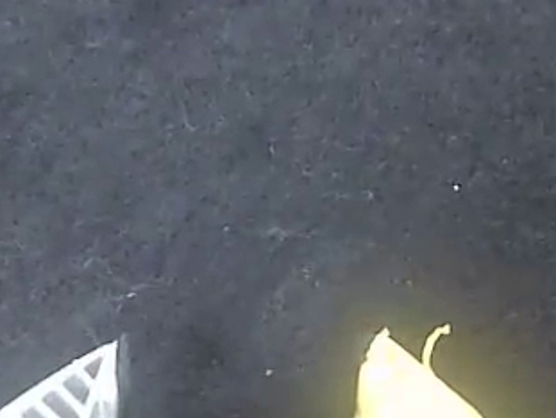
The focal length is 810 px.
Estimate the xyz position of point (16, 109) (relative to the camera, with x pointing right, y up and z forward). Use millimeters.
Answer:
(-46, 17, 141)

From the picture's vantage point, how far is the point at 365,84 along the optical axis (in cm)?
15.4

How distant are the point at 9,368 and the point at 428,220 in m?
0.08

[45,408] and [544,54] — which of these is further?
[544,54]

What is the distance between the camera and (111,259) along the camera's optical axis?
0.14 meters

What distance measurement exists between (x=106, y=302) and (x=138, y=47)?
0.05 meters

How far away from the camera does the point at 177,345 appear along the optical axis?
146mm

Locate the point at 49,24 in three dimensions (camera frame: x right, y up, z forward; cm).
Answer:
(-4.0, 3.2, 14.2)

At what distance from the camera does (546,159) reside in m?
0.16

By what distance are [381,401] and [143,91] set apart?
0.229 feet

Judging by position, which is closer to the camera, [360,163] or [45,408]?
[45,408]

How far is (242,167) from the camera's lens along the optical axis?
0.489 feet

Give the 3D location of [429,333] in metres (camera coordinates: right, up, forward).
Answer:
(0.029, -0.024, 0.157)

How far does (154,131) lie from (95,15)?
0.89 inches

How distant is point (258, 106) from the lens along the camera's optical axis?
0.492 feet

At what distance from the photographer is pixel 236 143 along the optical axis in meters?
0.15

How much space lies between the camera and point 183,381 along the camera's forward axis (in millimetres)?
146

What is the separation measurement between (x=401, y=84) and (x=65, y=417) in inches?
3.46

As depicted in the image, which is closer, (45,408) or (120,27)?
(45,408)

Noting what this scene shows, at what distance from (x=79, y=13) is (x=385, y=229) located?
6.8cm

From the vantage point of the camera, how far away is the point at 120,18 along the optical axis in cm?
14.5
